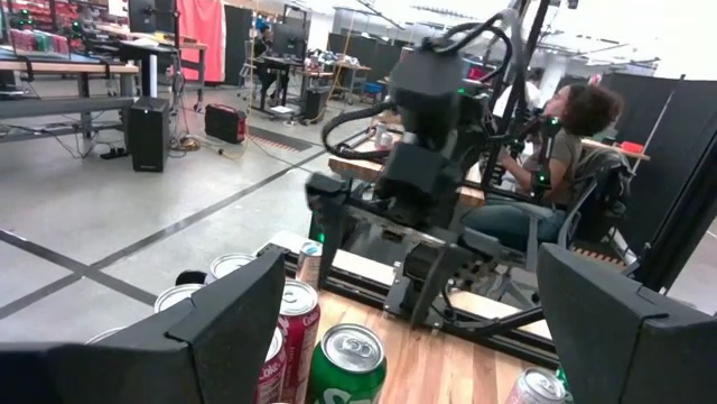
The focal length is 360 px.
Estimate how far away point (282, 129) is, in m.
5.404
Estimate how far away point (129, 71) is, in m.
3.196
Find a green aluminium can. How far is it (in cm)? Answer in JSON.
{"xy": [347, 375], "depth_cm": 28.9}
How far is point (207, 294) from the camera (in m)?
0.076
